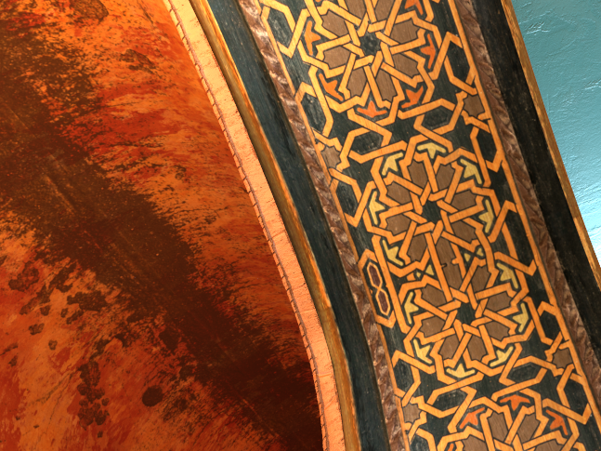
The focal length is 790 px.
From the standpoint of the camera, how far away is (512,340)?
298 cm

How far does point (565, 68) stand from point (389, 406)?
6.37ft

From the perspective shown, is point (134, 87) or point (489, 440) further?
point (134, 87)

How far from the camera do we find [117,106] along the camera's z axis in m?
4.85

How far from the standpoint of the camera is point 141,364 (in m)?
5.80

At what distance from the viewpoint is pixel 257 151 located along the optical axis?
337 centimetres

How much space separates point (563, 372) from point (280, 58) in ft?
5.38

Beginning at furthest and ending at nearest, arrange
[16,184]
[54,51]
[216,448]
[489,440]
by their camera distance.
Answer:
1. [216,448]
2. [16,184]
3. [54,51]
4. [489,440]

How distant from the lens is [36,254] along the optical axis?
202 inches

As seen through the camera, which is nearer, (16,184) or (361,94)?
(361,94)

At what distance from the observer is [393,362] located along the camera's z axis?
3144mm

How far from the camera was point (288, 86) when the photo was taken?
130 inches

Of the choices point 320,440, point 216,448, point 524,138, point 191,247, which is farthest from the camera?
point 320,440

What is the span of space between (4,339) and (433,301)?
9.20 feet

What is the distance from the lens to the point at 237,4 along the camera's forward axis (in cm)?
325

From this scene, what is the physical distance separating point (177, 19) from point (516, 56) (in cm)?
128

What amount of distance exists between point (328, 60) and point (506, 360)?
1.36m

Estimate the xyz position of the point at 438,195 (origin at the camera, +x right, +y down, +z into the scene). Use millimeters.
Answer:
(539, -126, 3234)

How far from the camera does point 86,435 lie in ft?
17.9

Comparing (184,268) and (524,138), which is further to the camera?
(184,268)

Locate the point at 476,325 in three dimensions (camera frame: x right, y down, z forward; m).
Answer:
(0.68, 0.39, 3.08)

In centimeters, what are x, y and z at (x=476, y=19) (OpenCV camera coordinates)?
(66, -82, 312)

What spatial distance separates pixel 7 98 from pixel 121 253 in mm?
1133
